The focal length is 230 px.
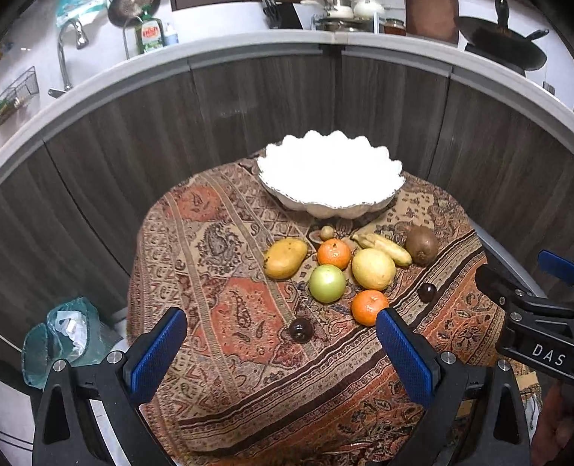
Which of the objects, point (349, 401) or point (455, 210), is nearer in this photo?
point (349, 401)

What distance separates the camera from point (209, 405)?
0.187 metres

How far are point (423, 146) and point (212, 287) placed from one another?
579 millimetres

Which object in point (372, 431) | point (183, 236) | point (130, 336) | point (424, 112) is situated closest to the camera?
point (372, 431)

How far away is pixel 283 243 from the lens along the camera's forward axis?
1.075ft

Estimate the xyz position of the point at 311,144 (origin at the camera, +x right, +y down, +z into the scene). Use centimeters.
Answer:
(6.0, -21.2, 52.0)

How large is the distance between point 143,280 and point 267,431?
30.0 centimetres

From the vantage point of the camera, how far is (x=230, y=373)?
224 mm

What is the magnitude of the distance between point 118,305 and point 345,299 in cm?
83.0

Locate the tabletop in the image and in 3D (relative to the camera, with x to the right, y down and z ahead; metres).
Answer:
(246,363), at (-0.046, 0.149, 0.231)

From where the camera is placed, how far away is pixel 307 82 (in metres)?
0.596

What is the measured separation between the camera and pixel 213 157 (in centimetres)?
59.5

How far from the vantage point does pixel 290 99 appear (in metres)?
0.609

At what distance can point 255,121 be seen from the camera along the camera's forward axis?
0.596 meters

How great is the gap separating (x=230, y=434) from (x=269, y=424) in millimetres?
43

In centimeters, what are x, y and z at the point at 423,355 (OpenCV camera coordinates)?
(5.1, 4.4, 6.5)

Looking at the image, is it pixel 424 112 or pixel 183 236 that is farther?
pixel 424 112

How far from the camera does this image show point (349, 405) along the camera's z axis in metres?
0.194
